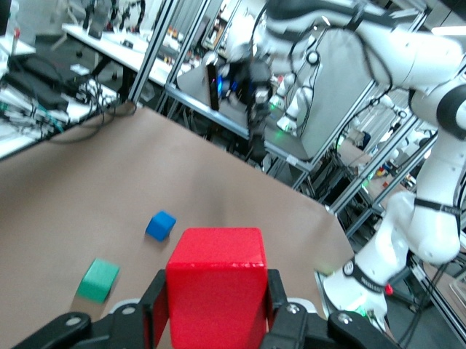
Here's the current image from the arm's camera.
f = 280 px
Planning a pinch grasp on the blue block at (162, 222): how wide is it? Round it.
Approx. 6 centimetres
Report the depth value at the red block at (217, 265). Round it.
Approx. 14 centimetres
